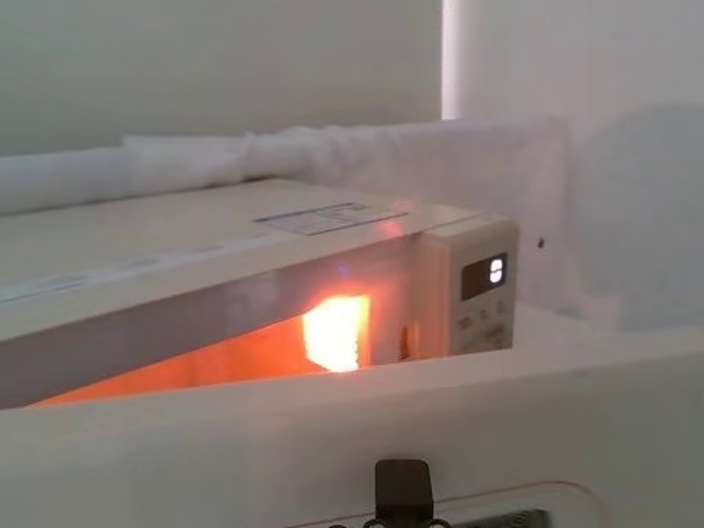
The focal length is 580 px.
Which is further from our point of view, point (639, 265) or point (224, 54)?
point (639, 265)

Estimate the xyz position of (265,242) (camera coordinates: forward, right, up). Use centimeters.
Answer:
(34.2, -5.1, 1.3)

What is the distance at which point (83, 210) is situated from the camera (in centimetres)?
46.0

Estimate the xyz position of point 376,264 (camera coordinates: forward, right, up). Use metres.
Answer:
(0.348, 0.015, 0.000)

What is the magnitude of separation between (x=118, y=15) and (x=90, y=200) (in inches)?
9.33

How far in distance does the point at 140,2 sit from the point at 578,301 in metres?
0.837

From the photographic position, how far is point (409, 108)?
973 mm

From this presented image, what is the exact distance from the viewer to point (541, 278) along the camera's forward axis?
3.320 ft

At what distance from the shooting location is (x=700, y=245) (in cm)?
89.2

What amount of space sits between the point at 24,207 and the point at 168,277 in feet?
0.785

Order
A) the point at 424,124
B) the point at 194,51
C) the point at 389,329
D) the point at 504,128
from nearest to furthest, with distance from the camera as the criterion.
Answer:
1. the point at 389,329
2. the point at 194,51
3. the point at 424,124
4. the point at 504,128

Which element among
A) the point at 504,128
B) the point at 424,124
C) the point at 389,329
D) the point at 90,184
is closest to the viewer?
the point at 389,329

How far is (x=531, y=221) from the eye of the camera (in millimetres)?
966

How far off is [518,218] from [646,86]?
0.283 metres

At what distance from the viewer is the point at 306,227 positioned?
0.378 m

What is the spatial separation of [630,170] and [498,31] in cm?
33.3

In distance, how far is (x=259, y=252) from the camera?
0.321 meters

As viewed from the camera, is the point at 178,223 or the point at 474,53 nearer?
the point at 178,223

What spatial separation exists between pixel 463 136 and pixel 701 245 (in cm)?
42.9

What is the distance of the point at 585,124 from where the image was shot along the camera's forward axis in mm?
956

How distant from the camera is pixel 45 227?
0.396m

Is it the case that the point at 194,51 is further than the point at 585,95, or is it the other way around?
the point at 585,95

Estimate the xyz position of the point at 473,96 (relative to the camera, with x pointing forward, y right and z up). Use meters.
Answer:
(1.059, 0.224, 0.308)
